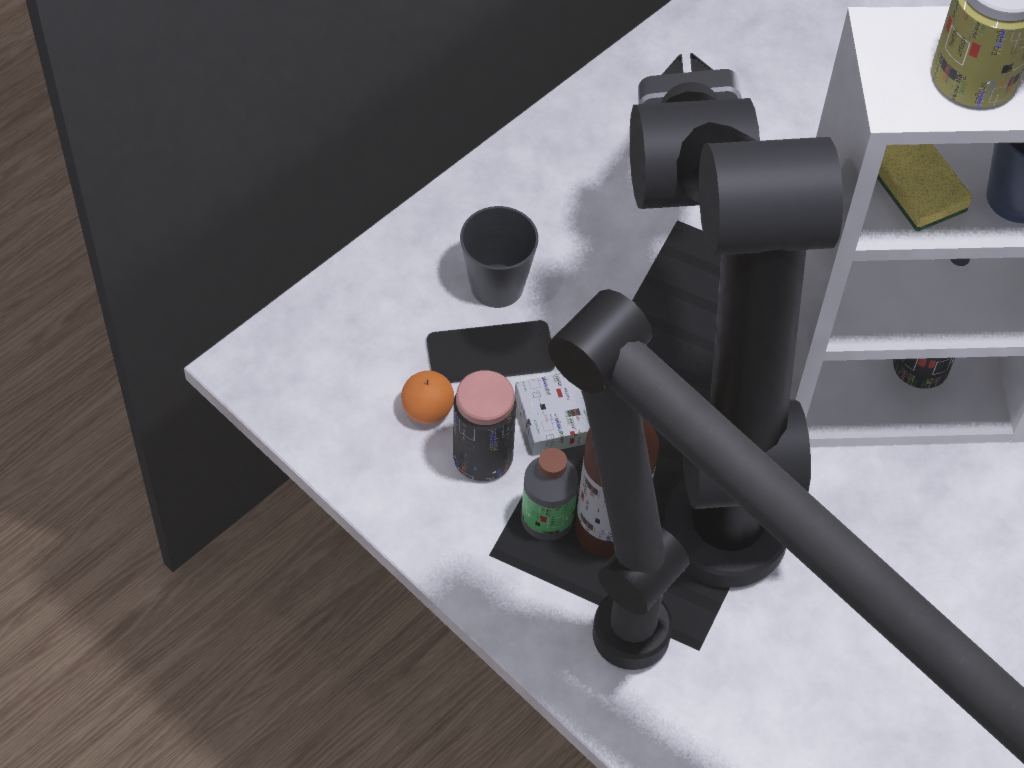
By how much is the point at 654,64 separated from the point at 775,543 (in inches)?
28.34

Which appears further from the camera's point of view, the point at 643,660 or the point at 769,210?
the point at 643,660

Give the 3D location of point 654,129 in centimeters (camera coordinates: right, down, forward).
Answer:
(14.0, -24.9, 201.1)

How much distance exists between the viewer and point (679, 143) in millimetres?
2010

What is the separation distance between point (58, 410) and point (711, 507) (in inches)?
53.47

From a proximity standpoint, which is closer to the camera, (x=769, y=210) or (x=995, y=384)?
(x=769, y=210)

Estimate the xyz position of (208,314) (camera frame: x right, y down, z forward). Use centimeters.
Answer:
(-38.4, -8.8, 259.6)

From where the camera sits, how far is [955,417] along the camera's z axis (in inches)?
92.57

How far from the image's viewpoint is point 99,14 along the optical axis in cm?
205.6

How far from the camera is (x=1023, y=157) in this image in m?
1.947

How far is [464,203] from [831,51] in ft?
1.768

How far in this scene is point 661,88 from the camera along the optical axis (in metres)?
2.179

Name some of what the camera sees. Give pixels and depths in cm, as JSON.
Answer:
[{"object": "box", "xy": [552, 413], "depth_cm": 232.3}, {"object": "cup", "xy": [498, 254], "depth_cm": 245.1}]

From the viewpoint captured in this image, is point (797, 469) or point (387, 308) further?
point (387, 308)

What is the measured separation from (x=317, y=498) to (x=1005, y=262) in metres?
0.804

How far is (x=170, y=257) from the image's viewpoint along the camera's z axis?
96.23 inches

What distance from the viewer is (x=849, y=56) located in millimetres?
1943

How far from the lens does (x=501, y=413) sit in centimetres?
219.8
